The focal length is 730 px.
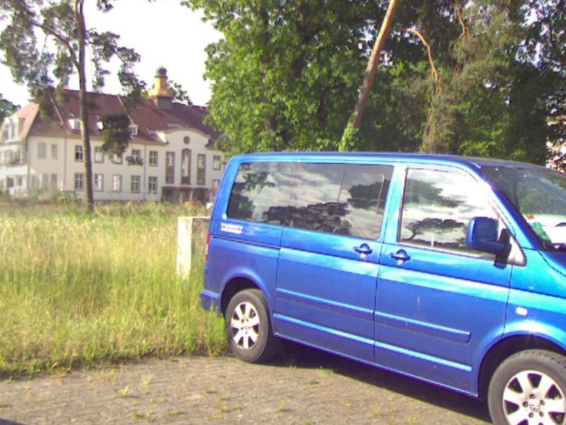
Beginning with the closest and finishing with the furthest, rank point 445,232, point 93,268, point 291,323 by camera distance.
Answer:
point 445,232 < point 291,323 < point 93,268

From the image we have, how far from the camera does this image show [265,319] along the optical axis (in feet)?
22.2

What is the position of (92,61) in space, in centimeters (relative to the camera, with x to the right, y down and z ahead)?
(-1284, -977, 4941)

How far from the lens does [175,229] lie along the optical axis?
8.63 meters

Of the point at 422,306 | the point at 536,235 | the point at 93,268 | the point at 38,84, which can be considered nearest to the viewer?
the point at 536,235

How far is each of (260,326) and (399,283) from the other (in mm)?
1823

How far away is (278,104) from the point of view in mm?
38598

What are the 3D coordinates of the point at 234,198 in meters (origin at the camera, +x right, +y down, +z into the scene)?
(-0.47, -0.14, 7.21)

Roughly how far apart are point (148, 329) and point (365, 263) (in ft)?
8.49

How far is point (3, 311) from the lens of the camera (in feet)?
23.4

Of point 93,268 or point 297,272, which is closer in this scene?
point 297,272

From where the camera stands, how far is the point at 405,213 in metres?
5.64

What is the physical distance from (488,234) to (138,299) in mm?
4544

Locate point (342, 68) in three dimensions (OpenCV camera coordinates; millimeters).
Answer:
(2914, -6790, 36109)

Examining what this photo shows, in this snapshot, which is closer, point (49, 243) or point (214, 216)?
point (214, 216)

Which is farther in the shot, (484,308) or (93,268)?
(93,268)

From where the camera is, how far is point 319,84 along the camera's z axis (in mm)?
37003

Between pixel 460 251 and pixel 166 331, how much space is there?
3.30m

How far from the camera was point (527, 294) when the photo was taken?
4.74m

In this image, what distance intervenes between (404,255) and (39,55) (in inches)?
1828

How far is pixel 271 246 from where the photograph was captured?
667cm

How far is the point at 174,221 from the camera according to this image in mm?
8835

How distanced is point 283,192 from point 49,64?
147ft
